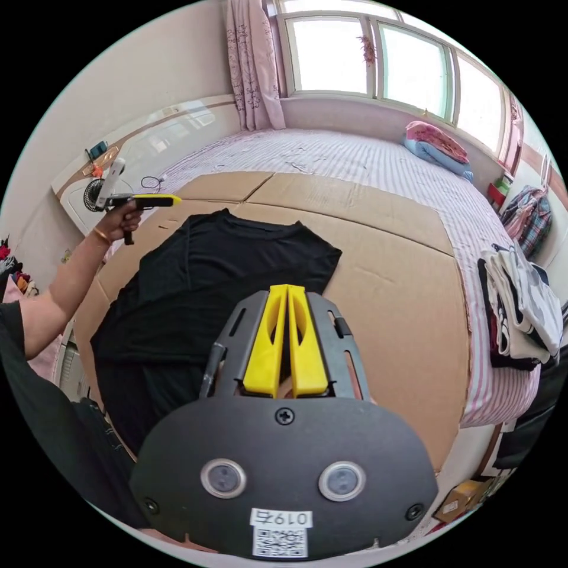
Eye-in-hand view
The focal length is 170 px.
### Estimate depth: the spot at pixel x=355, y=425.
approx. 4.0 centimetres

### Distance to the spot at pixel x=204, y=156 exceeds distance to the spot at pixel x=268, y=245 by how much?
approx. 80.6 centimetres

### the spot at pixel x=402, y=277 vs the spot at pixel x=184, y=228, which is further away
the spot at pixel x=184, y=228

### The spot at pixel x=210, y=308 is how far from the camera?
approx. 33.8 centimetres

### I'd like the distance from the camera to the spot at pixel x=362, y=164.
approx. 81.3 centimetres

